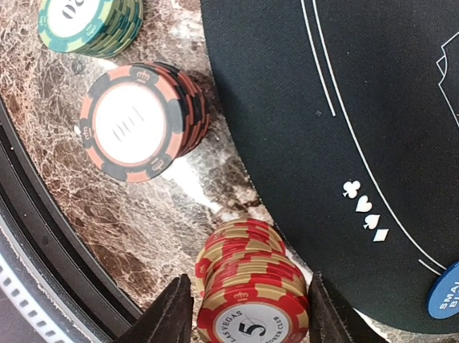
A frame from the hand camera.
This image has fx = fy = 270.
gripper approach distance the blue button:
15 millimeters
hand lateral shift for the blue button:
133 millimeters right
